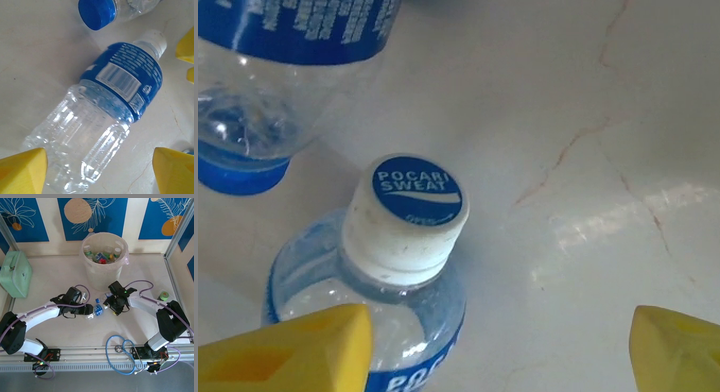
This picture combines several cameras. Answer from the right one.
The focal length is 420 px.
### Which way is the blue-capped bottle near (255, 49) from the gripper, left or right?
I'd say left.

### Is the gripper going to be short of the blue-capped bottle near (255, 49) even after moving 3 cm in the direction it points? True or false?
false

